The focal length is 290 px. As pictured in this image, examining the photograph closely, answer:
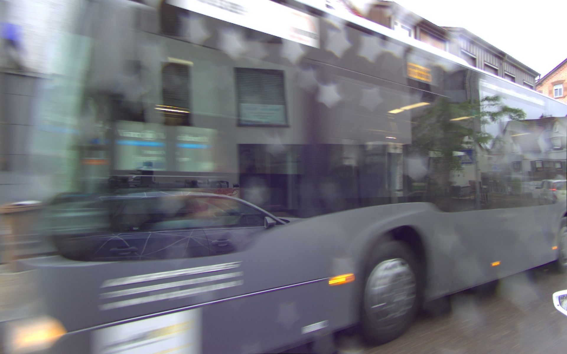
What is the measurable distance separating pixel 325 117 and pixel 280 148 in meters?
0.41

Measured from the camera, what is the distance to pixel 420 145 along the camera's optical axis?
618cm

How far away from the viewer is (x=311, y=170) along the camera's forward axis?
2.20 m

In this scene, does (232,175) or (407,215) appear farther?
(407,215)

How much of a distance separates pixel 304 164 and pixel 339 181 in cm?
131

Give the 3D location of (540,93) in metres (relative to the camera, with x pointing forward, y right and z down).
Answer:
(4.23, 3.72, -1.20)

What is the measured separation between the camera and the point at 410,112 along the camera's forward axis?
5.41 metres

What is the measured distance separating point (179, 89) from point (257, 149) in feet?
2.46

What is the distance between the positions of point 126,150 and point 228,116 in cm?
66

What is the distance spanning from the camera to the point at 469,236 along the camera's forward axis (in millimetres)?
3336

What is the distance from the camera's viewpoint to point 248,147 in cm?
219

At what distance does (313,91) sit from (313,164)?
53 centimetres

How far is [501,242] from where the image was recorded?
3.74 meters

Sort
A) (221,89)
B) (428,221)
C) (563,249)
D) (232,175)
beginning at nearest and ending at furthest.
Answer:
(221,89)
(232,175)
(428,221)
(563,249)

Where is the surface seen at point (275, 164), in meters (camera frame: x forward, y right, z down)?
(2.30, -0.08, -0.11)

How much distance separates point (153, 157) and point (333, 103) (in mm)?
3436

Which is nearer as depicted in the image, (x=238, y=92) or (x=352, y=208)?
(x=238, y=92)

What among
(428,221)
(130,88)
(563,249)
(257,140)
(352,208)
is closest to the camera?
(130,88)

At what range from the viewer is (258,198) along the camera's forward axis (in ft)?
7.94

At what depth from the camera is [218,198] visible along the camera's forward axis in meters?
2.10

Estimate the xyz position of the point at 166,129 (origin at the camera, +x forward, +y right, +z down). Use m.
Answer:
(1.71, -0.70, -0.28)

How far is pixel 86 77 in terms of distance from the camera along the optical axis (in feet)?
4.50

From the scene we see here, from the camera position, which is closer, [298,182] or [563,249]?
[298,182]
